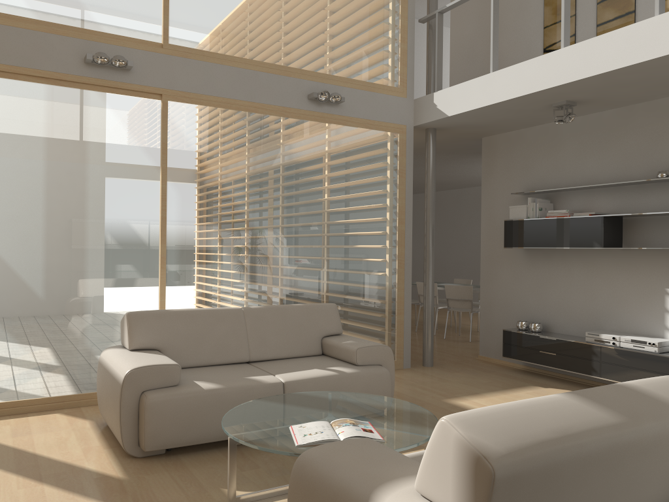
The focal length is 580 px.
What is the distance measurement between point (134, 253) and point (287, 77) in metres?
2.24

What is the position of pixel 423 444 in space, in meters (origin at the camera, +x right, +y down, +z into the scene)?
(0.45, 0.99, 2.97)

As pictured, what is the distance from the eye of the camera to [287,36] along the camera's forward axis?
567 centimetres

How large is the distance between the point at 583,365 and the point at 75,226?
15.5 ft

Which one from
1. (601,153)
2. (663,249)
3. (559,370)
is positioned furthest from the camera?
(559,370)

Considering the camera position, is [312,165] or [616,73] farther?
[312,165]

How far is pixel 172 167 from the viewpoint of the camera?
510cm

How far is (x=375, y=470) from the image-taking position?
192cm

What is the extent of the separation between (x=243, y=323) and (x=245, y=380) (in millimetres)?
720

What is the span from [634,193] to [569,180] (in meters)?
0.73

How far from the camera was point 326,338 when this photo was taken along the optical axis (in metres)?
4.84

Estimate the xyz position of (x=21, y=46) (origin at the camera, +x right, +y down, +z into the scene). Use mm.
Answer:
(-2433, -1585, 4499)

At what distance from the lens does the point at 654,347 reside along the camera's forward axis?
4.96 m

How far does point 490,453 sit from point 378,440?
1.39 m

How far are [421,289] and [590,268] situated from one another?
371cm

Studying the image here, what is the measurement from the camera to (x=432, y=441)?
1668 millimetres

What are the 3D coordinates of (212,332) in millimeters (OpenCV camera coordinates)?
(-924, 617, 4393)

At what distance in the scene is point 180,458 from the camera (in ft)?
11.8

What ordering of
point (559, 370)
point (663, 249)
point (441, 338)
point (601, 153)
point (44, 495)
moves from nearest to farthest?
point (44, 495)
point (663, 249)
point (601, 153)
point (559, 370)
point (441, 338)

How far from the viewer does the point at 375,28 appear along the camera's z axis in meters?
6.20

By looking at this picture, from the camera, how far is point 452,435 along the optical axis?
5.24 feet

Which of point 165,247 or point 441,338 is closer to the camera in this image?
point 165,247
